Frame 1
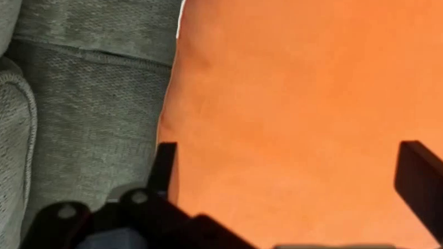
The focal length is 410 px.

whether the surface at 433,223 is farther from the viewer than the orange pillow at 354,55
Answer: Nope.
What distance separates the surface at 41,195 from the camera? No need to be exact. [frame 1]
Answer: 18 in.
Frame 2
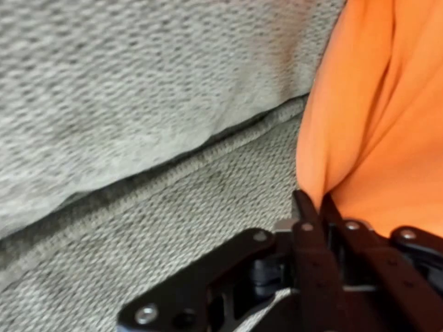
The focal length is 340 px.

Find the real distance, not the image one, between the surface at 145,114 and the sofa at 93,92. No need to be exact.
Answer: 1 in.
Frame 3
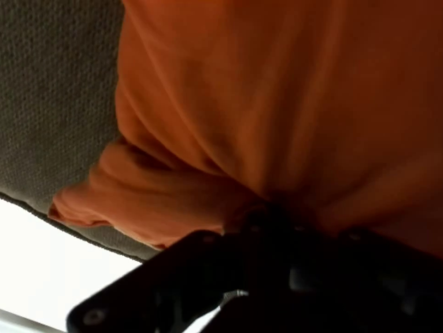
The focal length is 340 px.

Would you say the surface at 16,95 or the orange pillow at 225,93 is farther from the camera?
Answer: The surface at 16,95.
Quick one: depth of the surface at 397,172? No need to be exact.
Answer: 5 in.
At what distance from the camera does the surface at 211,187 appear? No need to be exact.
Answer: 6 in.
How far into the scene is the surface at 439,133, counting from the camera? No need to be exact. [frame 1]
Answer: 11 in.
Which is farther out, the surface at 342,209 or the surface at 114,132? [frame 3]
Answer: The surface at 114,132.
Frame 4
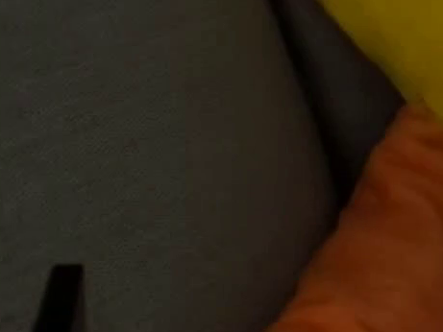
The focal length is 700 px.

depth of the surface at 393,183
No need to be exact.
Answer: 21 in.
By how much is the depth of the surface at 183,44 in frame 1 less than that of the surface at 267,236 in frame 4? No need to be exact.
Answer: 10 in.
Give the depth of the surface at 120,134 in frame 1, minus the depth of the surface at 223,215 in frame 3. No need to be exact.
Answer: 10 in.
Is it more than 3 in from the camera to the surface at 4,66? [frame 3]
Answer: Yep.
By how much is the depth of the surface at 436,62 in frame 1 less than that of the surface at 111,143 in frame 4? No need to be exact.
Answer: 7 in.
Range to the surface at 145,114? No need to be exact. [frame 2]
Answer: 6 in.
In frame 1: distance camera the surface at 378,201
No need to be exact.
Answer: 12 in.
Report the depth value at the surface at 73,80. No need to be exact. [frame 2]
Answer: 4 in.
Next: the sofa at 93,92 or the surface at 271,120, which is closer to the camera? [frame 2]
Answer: The sofa at 93,92.
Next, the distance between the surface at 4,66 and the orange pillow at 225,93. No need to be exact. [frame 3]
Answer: 6 in.
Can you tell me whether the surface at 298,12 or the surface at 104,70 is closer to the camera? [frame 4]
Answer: The surface at 104,70.
